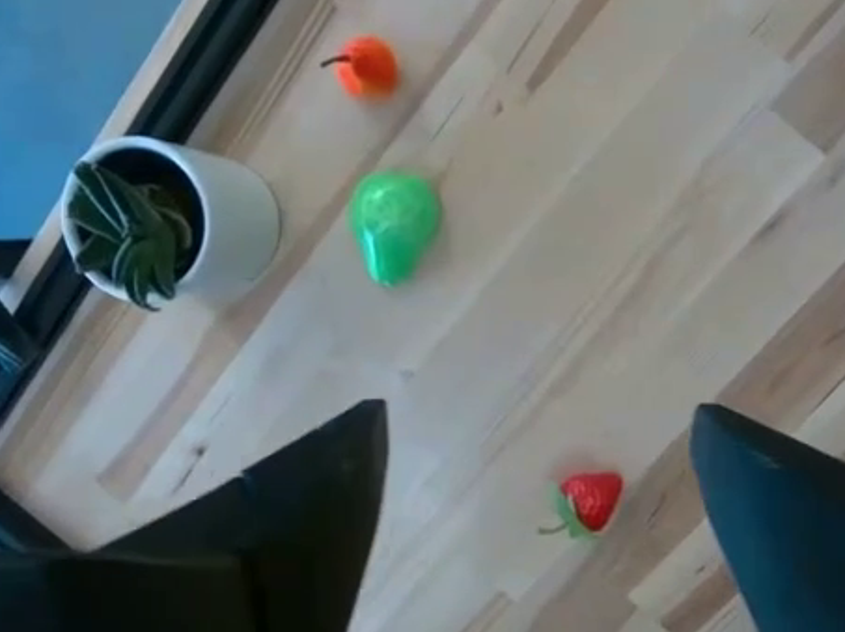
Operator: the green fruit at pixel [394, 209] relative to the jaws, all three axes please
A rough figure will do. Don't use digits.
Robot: left six centimetres, up one centimetre, forward twenty-two centimetres
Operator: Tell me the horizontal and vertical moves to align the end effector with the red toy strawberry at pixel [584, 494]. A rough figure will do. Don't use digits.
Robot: right four centimetres, down thirteen centimetres
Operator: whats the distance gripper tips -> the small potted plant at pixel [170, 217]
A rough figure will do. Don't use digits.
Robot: twenty-four centimetres
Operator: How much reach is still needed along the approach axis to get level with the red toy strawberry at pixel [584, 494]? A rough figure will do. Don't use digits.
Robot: eighteen centimetres
